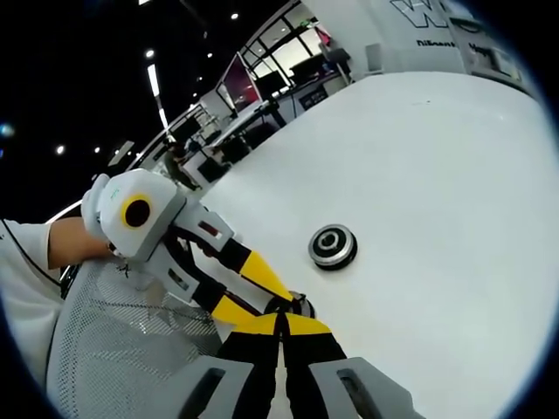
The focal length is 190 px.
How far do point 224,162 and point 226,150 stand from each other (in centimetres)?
32.9

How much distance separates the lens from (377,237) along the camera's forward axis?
15.6 cm

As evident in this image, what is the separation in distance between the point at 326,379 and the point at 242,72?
0.770 metres

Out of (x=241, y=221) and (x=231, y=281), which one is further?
(x=241, y=221)

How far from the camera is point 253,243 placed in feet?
0.812

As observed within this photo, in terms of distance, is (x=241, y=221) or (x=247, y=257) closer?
(x=247, y=257)

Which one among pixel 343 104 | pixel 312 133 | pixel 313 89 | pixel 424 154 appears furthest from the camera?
pixel 313 89

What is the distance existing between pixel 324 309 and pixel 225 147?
3584 millimetres

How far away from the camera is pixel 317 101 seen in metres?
1.739

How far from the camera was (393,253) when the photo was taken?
0.137 metres

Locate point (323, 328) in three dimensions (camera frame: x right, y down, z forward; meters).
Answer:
(0.021, 0.053, 0.081)

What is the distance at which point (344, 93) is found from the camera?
0.600m

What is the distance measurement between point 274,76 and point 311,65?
59.9 centimetres

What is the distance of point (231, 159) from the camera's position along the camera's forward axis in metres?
3.352

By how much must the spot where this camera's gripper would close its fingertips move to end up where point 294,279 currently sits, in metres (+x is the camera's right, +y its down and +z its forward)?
(0.009, -0.006, 0.051)

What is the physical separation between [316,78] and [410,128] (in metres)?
2.090

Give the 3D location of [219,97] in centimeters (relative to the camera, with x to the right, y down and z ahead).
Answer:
(-176.3, -356.8, 416.1)

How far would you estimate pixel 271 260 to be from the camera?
0.211 meters

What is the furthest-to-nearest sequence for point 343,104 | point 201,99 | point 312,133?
1. point 201,99
2. point 343,104
3. point 312,133

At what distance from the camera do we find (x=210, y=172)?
3.403 meters

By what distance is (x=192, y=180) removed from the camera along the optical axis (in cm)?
337.6

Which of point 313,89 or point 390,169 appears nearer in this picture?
point 390,169

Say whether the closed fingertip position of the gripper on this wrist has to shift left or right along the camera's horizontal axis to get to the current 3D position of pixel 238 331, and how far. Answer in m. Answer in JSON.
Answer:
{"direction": "left", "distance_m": 0.025}

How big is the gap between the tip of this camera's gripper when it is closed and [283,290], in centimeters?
1.4

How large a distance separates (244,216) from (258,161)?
0.219 metres

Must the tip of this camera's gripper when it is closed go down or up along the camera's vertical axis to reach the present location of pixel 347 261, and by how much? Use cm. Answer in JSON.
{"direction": "up", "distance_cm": 2.8}

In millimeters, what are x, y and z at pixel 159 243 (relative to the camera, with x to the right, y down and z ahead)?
(-111, 19, 141)
